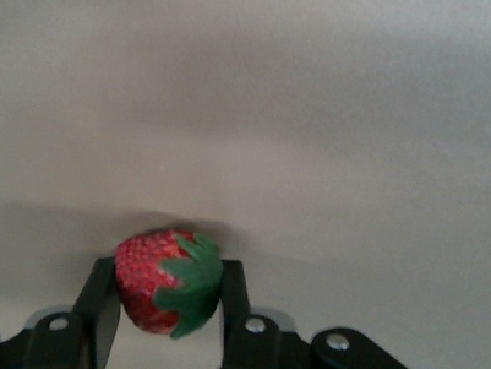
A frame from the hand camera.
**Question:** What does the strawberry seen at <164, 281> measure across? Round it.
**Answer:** Looks like 3 cm.

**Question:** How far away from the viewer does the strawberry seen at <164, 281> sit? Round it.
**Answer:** 14 cm from the camera.

